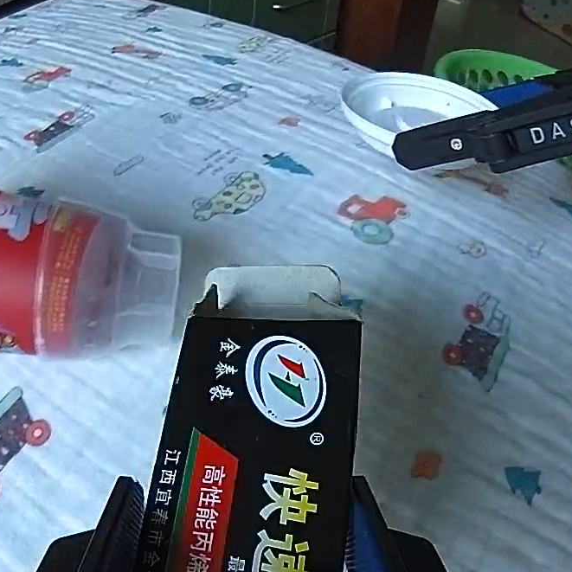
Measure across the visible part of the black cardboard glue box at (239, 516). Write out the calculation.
True size ≈ 4.2 cm
Opposite edges: (148, 504), (347, 532)
Size in the image = √((347 - 148)² + (532 - 504)²) = 201 px
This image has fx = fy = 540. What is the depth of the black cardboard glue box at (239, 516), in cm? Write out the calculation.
Distance from the camera = focal length · true size / size in the image = 540 · 4.2 / 201 = 11.3 cm
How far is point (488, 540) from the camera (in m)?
0.176
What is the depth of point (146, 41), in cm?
41.2
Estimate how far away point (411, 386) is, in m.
0.215
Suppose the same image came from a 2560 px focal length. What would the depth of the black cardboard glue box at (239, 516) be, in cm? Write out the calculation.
Distance from the camera = focal length · true size / size in the image = 2560 · 4.2 / 201 = 53.5 cm
